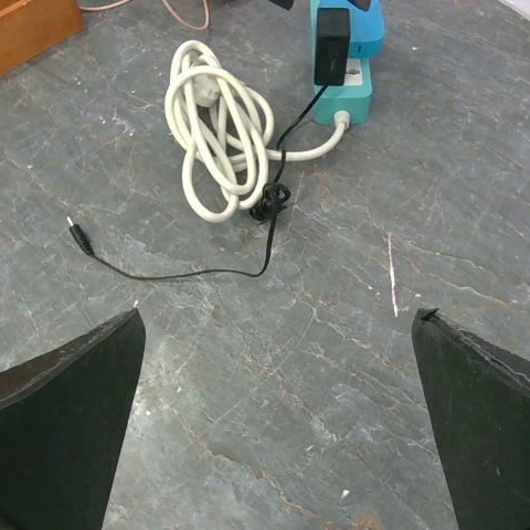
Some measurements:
(1) If the wrist camera were remounted upside down, on which side of the teal power strip @ <348, 98> would the gripper show up in its photos, right or left?
Solution: Right.
(2) Imagine arms parked at each side of the frame. Which arm, left or right, would need to stretch less to reach the teal power strip @ <348, 98>?
Solution: Right.
